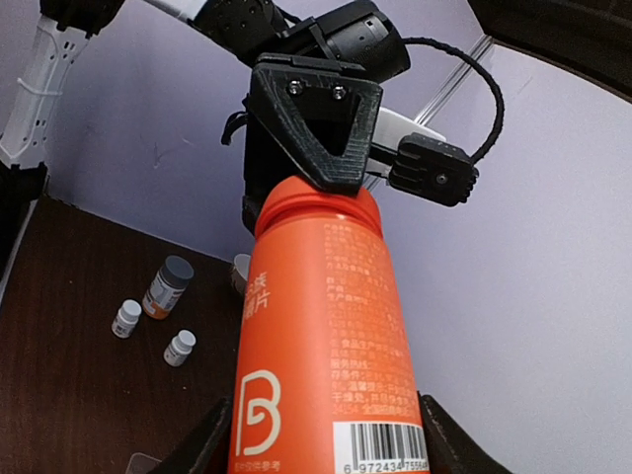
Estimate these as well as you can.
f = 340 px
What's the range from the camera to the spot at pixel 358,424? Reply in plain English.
Relative to the camera, the spot at pixel 358,424 sits at a depth of 0.062 m.
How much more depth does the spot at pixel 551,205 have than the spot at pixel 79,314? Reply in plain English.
The difference in camera distance, the spot at pixel 551,205 minus the spot at pixel 79,314, is 0.187 m.
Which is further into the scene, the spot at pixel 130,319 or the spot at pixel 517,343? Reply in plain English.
Of the two, the spot at pixel 130,319 and the spot at pixel 517,343, the farther is the spot at pixel 517,343.
